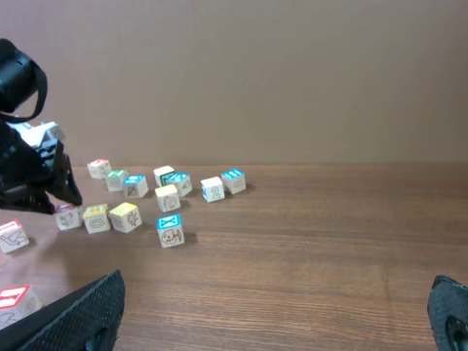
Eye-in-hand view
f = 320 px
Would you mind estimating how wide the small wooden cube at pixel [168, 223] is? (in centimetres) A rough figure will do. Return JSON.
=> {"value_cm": 3}
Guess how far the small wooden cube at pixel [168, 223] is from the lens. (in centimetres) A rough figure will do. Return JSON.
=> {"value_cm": 42}
